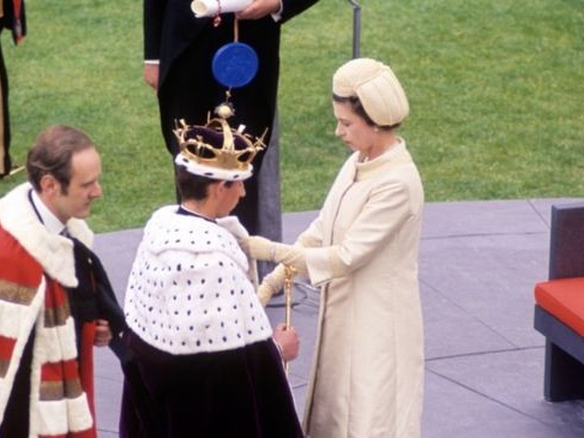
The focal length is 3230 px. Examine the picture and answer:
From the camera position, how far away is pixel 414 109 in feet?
77.2

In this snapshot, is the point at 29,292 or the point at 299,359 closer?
the point at 29,292

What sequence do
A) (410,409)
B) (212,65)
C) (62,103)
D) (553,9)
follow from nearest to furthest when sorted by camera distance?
(410,409)
(212,65)
(62,103)
(553,9)

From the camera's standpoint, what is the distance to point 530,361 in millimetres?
14417

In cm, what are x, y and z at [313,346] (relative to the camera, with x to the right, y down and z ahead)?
(10, 57, 1460)

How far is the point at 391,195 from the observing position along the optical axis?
10738mm

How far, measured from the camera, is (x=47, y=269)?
371 inches

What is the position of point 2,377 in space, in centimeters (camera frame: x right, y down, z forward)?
(-84, 46, 937)

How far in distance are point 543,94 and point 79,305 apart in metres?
14.6

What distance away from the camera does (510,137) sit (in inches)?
876

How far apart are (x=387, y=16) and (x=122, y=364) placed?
1815 centimetres

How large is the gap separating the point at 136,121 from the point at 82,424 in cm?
1348

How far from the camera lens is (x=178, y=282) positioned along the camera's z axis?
9.56 meters

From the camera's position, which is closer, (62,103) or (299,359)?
(299,359)

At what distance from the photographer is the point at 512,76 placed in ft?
82.5

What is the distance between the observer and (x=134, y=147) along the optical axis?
72.1 feet

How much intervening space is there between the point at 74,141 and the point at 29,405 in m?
0.80

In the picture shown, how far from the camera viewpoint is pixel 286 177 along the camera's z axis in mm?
20672

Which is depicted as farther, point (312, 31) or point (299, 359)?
point (312, 31)

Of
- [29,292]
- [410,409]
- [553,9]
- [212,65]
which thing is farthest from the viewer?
[553,9]

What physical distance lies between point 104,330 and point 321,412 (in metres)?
1.42

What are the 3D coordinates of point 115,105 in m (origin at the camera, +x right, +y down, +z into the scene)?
(-1.31, -0.84, 23.93)

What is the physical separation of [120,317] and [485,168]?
10.8 metres
